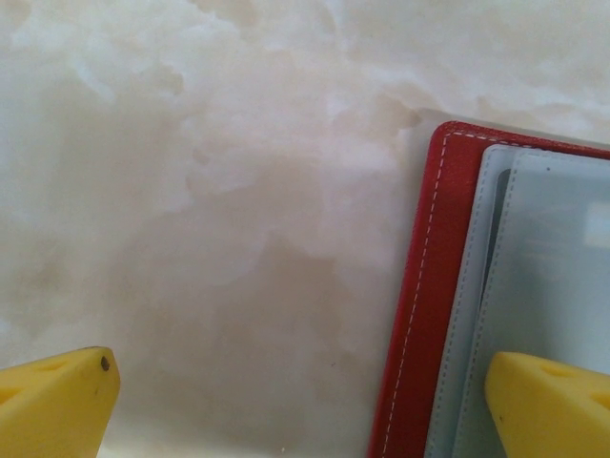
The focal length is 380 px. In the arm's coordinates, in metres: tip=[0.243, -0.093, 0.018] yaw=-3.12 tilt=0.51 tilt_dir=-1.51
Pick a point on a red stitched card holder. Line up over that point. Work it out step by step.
Red stitched card holder: pixel (458, 143)
Going straight down, the gripper lands at: (302, 357)
Error right in the image ≈ 0.040 m
Error up in the image ≈ 0.057 m
Image right, in the arm's axes = (cos(yaw), sin(yaw)) = (cos(-3.12), sin(-3.12)) = (-1.000, -0.022)
Image up, in the arm's axes = (-sin(yaw), cos(yaw)) = (0.022, -1.000)
Move = error right * image right + error up * image up = 0.040 * (-1.000, -0.022) + 0.057 * (0.022, -1.000) = (-0.039, -0.058) m
Goal = tip + move = (0.243, -0.093) + (-0.039, -0.058) = (0.204, -0.151) m
Length of the move = sqrt((-0.039)^2 + (-0.058)^2) = 0.070 m
Lined up before moving (within 0.02 m)? 0.070 >= 0.02, so no
